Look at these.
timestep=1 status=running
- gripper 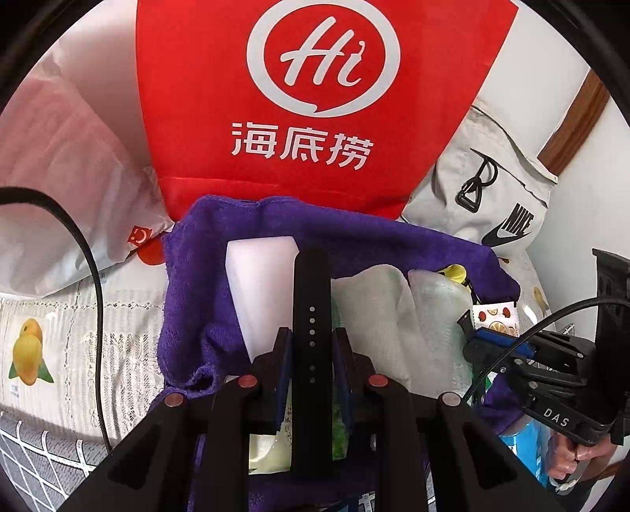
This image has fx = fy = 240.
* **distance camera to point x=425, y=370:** 13.2 centimeters
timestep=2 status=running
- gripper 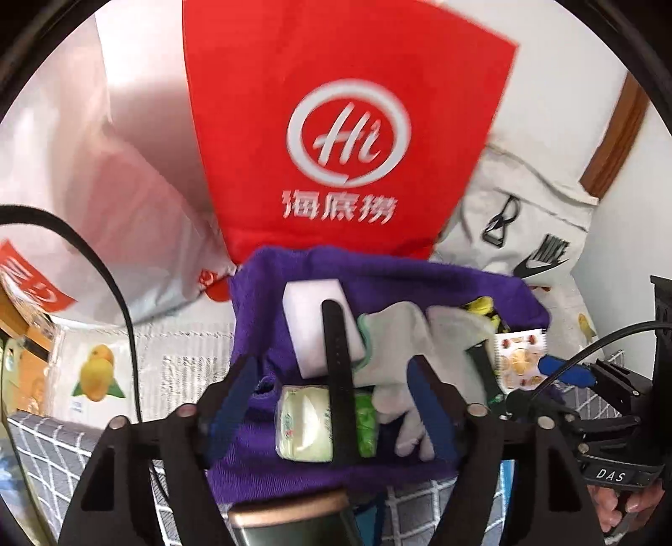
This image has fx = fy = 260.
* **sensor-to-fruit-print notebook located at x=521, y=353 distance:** 20.9 centimeters
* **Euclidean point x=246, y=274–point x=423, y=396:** 19.2 centimeters
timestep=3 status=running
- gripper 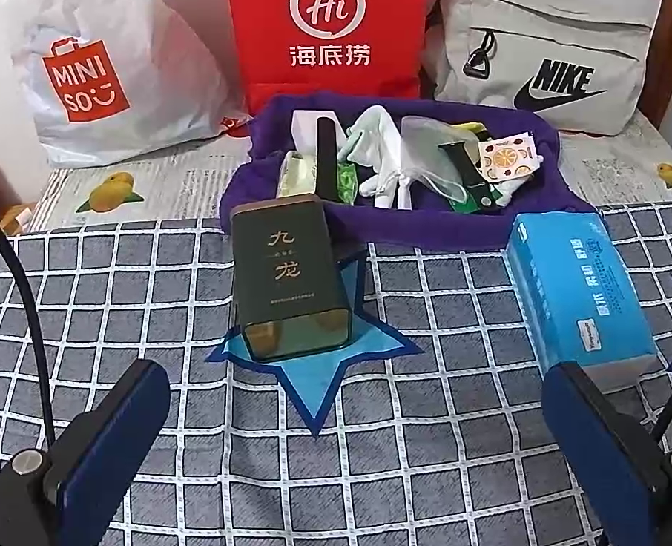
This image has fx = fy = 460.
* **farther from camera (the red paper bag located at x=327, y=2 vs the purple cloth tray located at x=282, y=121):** the purple cloth tray
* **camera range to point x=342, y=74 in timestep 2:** 11.6 centimeters
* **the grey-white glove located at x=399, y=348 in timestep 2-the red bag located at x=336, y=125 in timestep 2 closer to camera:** the red bag
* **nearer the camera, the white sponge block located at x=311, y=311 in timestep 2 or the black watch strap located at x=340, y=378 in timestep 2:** the black watch strap
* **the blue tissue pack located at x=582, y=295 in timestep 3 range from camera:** 31.9 centimeters
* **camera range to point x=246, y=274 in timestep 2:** 23.3 centimeters
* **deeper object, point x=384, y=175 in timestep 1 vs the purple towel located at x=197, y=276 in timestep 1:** point x=384, y=175 in timestep 1
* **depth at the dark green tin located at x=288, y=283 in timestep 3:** 33.0 centimeters
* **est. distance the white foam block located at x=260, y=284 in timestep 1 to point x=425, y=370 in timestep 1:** 11.7 centimeters
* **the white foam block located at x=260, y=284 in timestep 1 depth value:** 14.3 centimeters
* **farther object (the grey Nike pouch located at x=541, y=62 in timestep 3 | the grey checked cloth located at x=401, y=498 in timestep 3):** the grey Nike pouch
